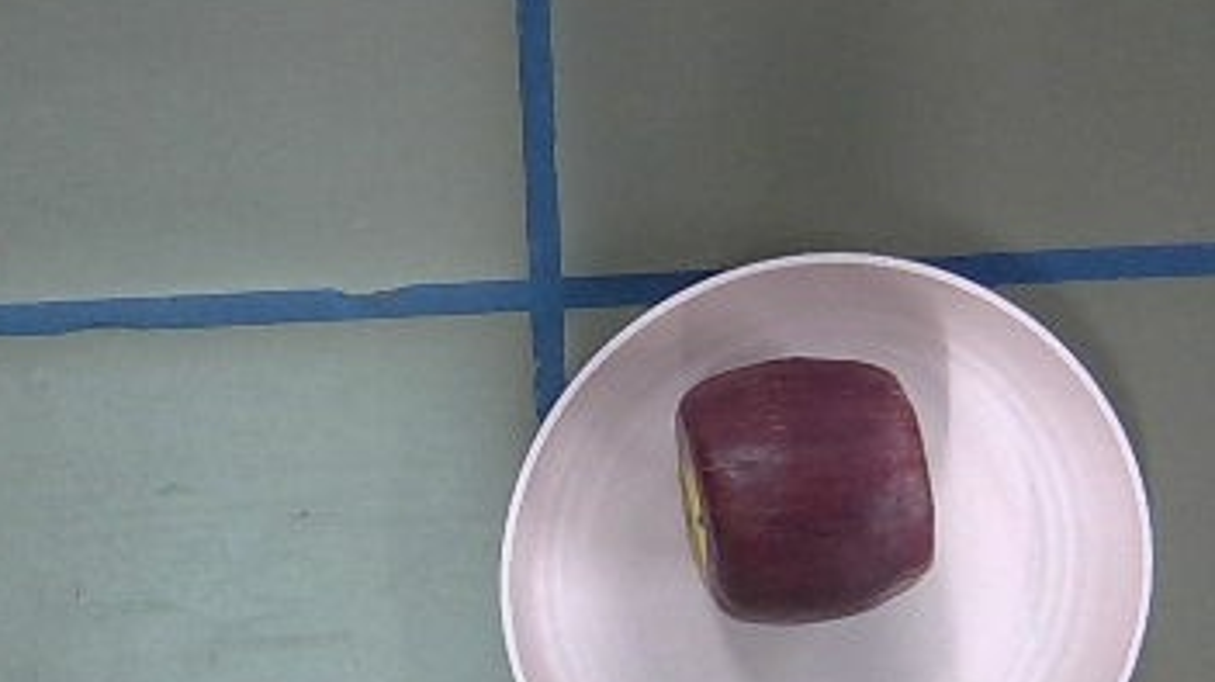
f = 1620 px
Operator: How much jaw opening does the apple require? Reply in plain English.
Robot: Best guess: 0.064 m.
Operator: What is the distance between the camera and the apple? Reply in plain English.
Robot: Approximately 0.428 m.
